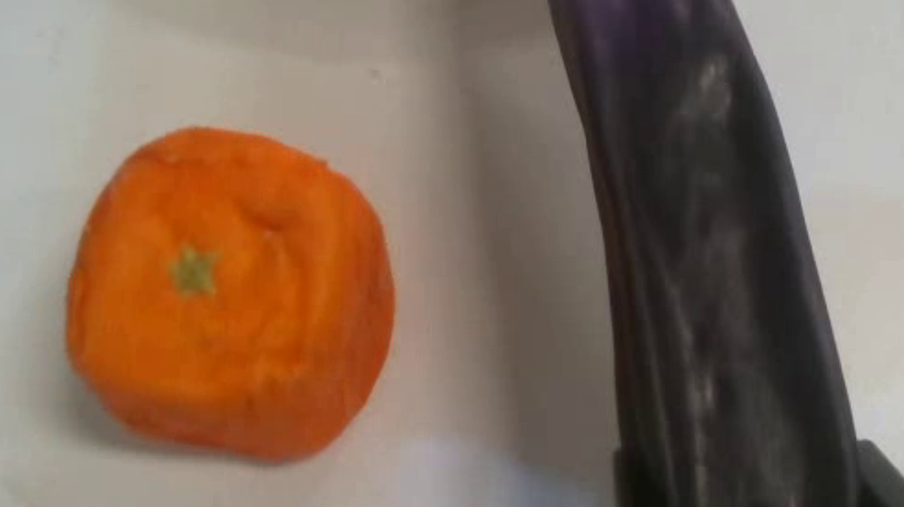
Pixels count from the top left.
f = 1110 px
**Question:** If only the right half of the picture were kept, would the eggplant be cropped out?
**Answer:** no

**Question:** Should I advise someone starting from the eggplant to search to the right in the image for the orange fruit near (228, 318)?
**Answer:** no

